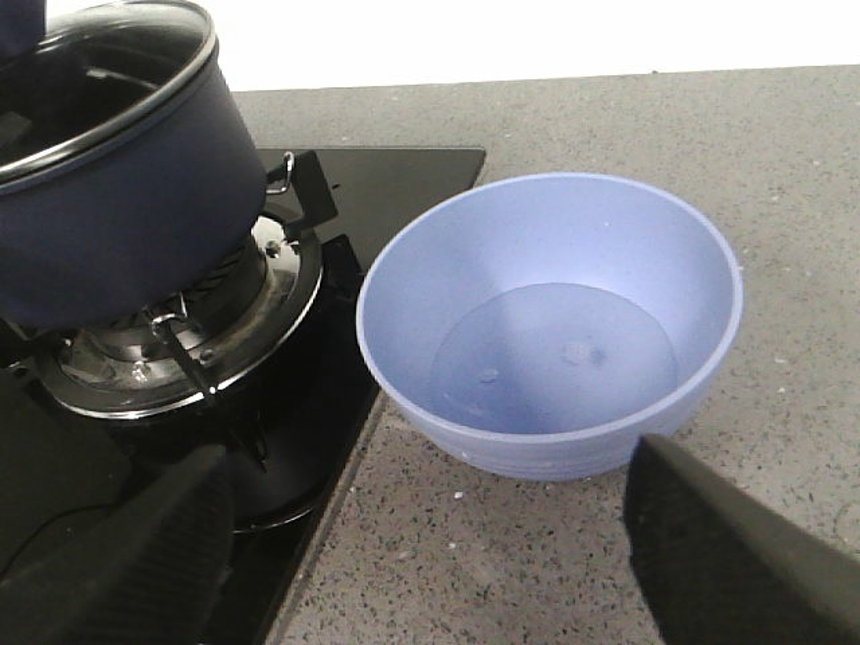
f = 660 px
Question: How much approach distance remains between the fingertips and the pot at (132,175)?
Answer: Estimated 7.1 in.

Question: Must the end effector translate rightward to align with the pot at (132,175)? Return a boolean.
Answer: False

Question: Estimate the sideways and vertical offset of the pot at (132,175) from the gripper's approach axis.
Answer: It's 4.9 in left and 1.0 in up.

